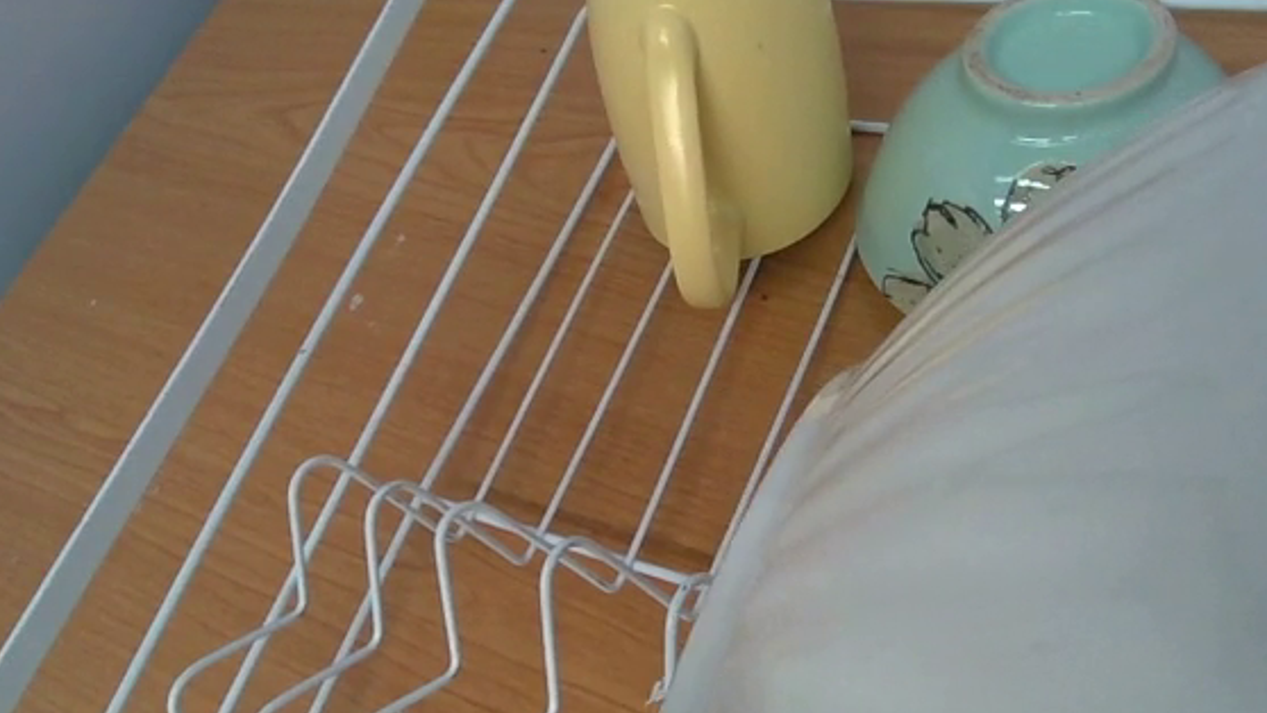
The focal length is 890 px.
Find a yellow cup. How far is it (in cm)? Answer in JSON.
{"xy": [720, 76], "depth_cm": 25.3}
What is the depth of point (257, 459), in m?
0.363
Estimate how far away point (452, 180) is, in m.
0.392
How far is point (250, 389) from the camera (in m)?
0.380
